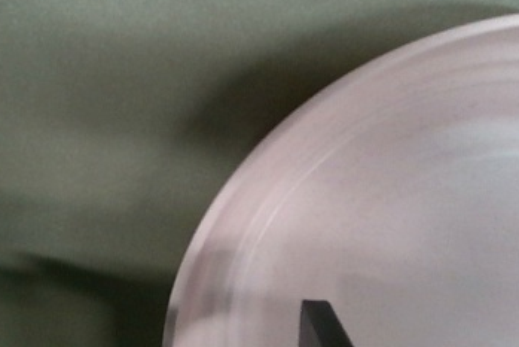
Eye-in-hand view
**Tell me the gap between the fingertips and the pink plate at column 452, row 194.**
10.0 cm.

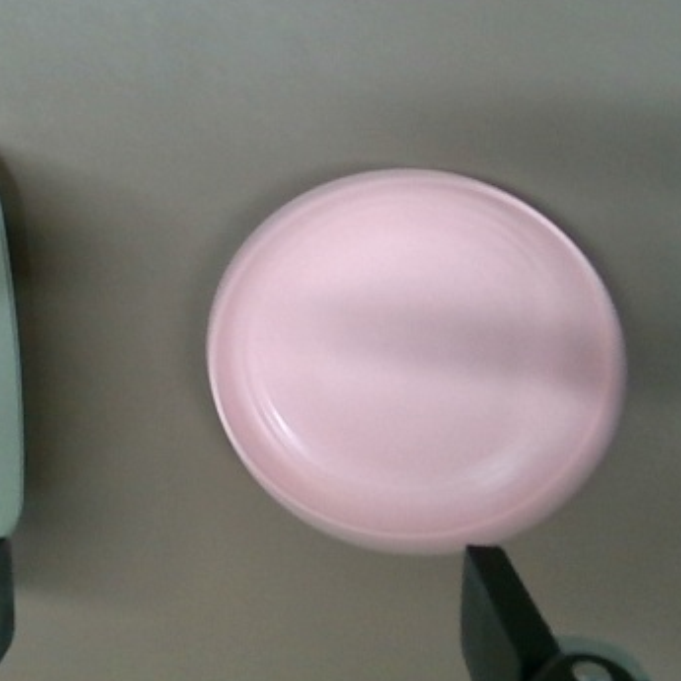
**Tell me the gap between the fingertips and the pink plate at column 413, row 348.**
24.5 cm.

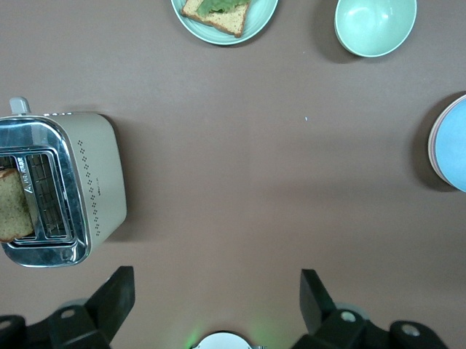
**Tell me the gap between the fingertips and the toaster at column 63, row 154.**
37.1 cm.

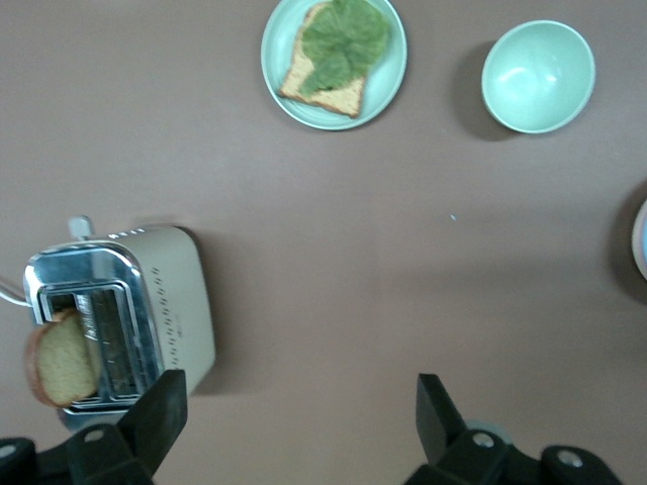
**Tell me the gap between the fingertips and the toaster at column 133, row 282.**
35.7 cm.

